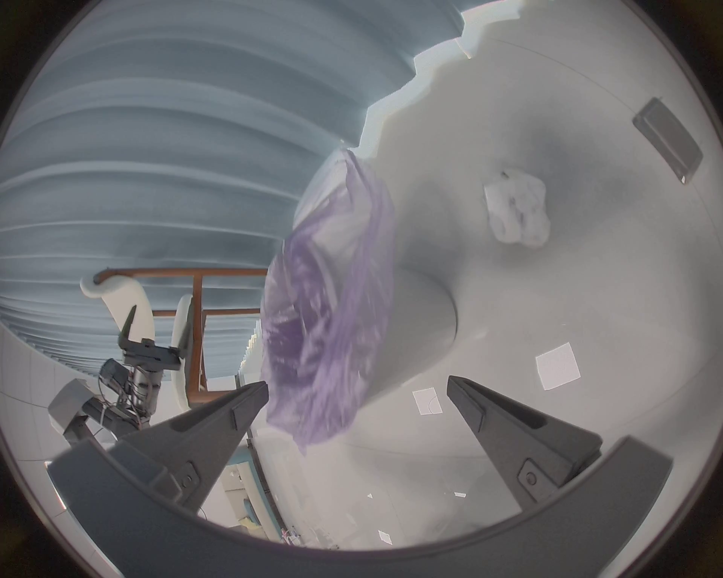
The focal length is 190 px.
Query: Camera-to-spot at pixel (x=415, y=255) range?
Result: 36.3 centimeters
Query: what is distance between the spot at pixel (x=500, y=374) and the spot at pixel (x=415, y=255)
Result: 25.0 centimeters
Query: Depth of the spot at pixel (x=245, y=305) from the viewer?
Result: 93.9 centimeters
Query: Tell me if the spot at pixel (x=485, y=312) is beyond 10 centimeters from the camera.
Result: yep
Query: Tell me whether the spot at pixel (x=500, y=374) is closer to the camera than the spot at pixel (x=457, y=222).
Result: yep
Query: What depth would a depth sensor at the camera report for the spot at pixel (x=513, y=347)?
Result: 22.4 centimeters
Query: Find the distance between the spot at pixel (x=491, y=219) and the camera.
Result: 18.3 centimeters
